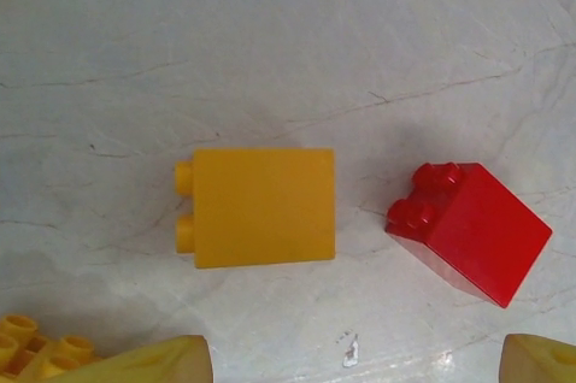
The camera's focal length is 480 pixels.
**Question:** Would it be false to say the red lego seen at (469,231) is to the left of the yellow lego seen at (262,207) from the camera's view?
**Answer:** yes

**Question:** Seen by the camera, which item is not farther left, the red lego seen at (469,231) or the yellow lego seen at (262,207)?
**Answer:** the red lego

